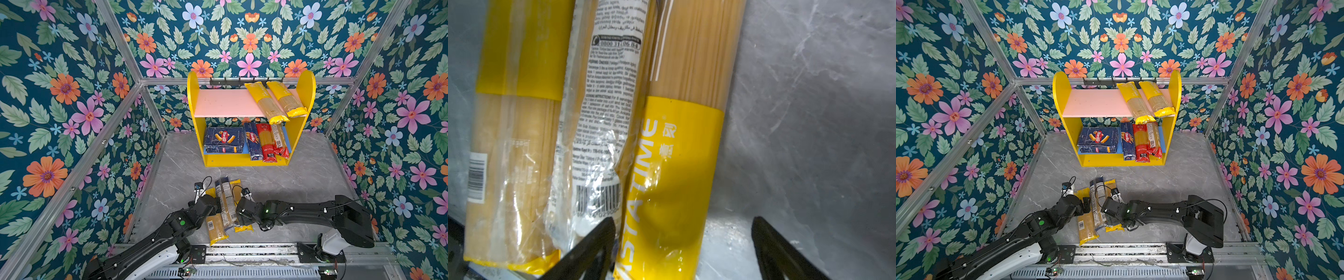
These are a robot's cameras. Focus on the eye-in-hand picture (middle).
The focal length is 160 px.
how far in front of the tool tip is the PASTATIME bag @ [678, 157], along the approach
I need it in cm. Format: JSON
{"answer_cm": 2.8}
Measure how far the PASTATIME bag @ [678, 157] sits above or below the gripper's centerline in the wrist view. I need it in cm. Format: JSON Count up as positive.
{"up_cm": 2.6}
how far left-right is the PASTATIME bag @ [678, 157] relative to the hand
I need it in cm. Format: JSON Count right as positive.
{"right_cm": -0.1}
